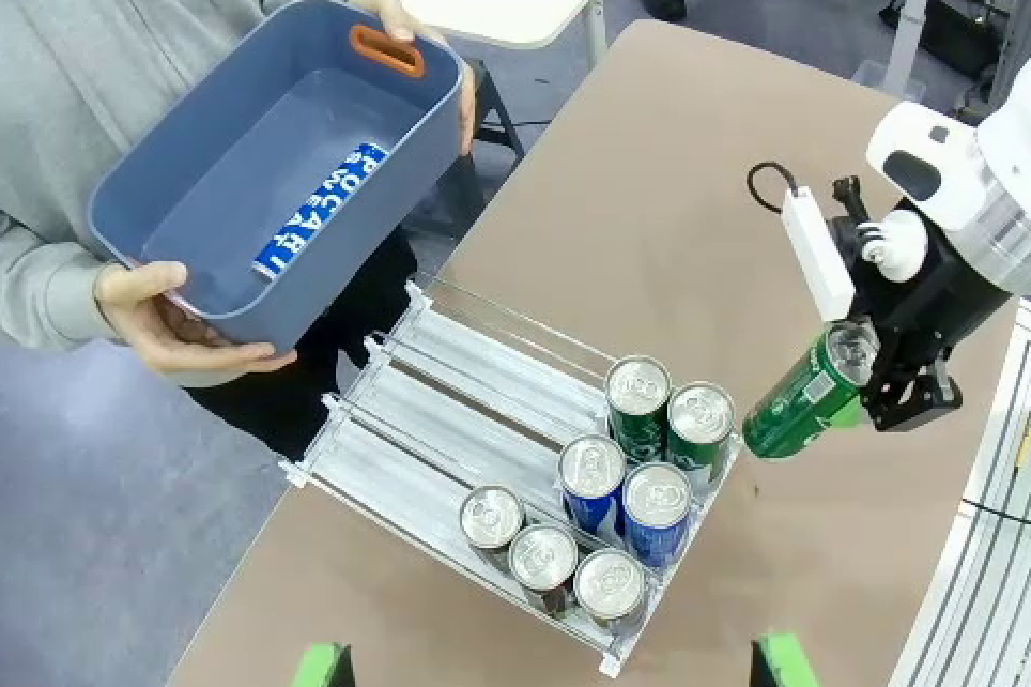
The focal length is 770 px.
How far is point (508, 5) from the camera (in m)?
1.033
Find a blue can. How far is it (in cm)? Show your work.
Location: (659, 486)
Edge pixels: (625, 515), (689, 515)
Size in pixels = 689 - 625 = 64 px
Real size: about 4.7 cm
Distance = focal length * real size / size in pixels = 770 * 4.7 / 64 = 56.5 cm
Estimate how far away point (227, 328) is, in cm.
49.9
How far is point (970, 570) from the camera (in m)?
0.766
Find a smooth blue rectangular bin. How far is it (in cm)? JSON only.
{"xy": [317, 84], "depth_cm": 63.9}
